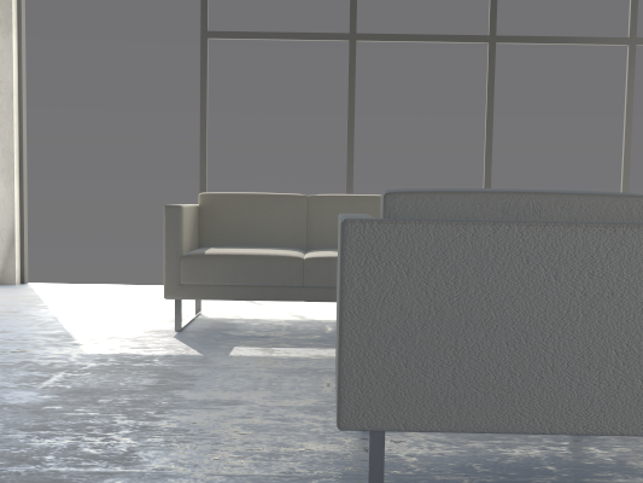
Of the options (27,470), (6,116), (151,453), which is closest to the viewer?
(27,470)

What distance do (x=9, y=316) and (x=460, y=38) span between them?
12.1 ft

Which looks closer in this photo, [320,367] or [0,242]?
[320,367]

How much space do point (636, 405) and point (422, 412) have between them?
439 mm

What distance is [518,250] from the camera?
7.15 ft

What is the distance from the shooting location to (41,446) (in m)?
2.67

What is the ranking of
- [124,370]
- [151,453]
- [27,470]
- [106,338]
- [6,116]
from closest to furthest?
[27,470], [151,453], [124,370], [106,338], [6,116]

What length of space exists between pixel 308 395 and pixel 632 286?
148 centimetres

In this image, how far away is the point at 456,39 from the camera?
7.47 metres

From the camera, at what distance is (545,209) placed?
2240 mm

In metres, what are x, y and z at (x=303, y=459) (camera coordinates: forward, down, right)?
(2.58, 0.53, -0.04)

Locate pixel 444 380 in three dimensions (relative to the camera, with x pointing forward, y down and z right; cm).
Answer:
(219, 29, 25)

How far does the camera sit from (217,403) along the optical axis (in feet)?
10.7

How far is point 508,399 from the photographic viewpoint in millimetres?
2191

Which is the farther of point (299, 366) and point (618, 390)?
point (299, 366)

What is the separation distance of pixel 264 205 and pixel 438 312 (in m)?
3.45

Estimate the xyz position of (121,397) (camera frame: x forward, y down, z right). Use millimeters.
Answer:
(3338, 492, -630)

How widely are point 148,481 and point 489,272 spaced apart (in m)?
0.88

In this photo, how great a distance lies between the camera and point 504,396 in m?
2.19

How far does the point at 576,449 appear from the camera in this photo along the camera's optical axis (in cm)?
274

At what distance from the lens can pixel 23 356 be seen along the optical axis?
13.6 feet

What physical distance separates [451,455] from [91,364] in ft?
5.91
